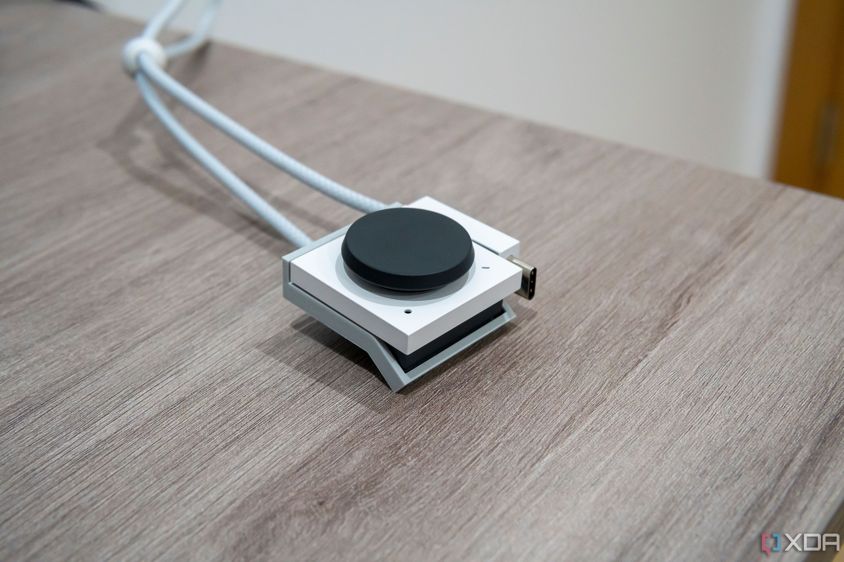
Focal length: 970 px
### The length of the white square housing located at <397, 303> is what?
4.8 centimetres

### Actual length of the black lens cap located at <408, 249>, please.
2.8 centimetres

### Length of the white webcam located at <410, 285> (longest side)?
5.4 centimetres

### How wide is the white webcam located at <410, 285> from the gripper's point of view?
3.7 centimetres

